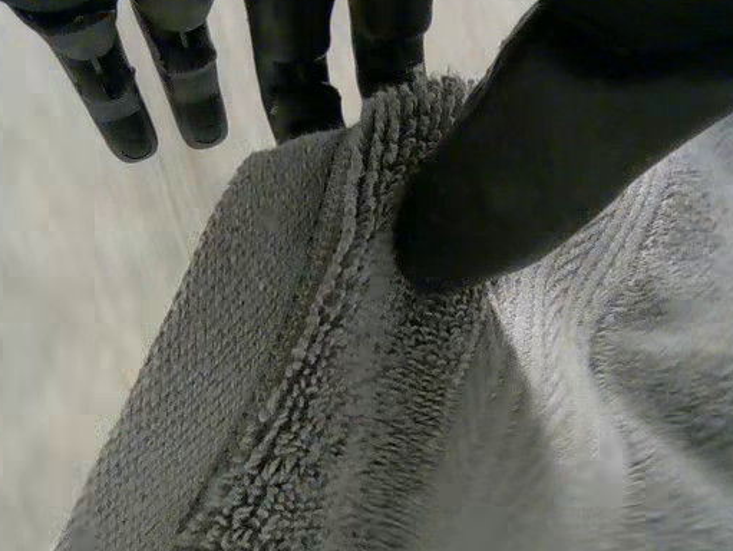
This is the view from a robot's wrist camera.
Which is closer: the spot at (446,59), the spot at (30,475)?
the spot at (30,475)
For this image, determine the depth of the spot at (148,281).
60.2 cm
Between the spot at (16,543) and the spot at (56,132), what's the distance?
40.6 cm
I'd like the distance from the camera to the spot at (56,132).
56.6 cm
